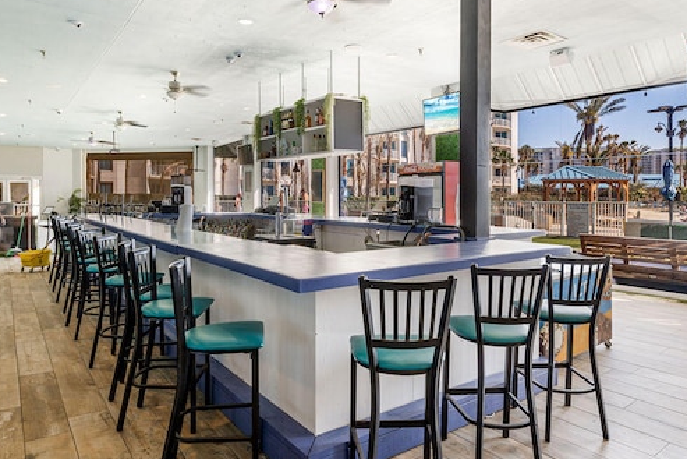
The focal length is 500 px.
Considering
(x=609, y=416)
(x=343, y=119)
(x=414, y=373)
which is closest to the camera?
(x=414, y=373)

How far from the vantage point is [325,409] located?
2.44m

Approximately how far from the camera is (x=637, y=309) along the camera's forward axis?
599cm

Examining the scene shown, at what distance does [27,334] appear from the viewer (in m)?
4.71

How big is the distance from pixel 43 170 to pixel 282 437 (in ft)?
56.7

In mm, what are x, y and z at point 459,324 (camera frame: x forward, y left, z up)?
(2599, -602, -495)

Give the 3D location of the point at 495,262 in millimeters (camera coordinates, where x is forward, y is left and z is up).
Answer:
(2935, -892, -197)

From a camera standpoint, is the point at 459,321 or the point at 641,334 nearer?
the point at 459,321

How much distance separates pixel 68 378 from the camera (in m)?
3.56

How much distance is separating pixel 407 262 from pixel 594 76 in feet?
19.8

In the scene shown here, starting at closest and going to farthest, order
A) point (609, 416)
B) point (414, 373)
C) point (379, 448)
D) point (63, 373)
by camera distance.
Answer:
point (414, 373) < point (379, 448) < point (609, 416) < point (63, 373)

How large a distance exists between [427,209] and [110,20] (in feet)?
12.7

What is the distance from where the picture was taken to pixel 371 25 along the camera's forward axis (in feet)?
17.9

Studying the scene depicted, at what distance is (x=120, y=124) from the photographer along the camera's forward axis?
10253mm

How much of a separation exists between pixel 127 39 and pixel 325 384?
5.17 metres

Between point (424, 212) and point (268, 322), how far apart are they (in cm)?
281

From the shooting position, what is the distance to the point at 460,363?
3081 mm

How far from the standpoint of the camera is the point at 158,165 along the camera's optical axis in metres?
19.4

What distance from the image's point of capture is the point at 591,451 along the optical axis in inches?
103

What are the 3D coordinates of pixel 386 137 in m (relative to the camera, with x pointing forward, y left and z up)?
(12.79, -1.10, 2.36)

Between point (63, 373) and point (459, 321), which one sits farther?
point (63, 373)

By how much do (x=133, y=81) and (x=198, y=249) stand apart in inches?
231

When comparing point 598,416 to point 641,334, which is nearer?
point 598,416
